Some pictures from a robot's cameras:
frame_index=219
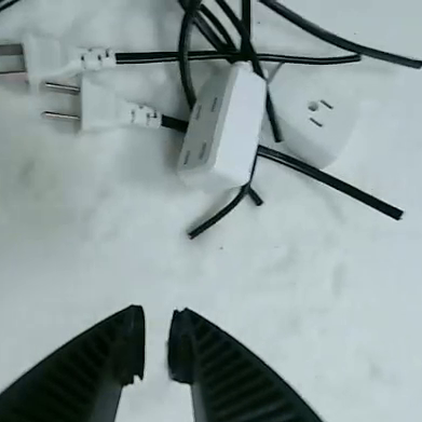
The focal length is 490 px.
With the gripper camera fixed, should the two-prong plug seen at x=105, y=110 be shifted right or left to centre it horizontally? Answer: Right
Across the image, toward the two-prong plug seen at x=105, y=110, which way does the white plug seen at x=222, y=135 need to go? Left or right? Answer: Left
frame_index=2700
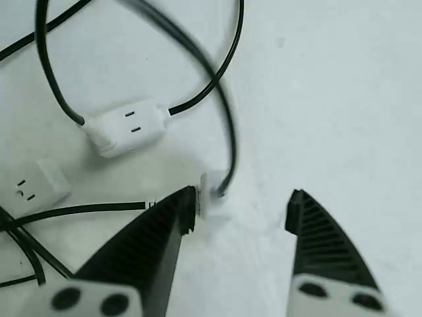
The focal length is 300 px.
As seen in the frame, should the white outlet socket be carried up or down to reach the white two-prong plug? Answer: Up
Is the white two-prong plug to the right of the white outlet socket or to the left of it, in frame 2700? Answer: Right
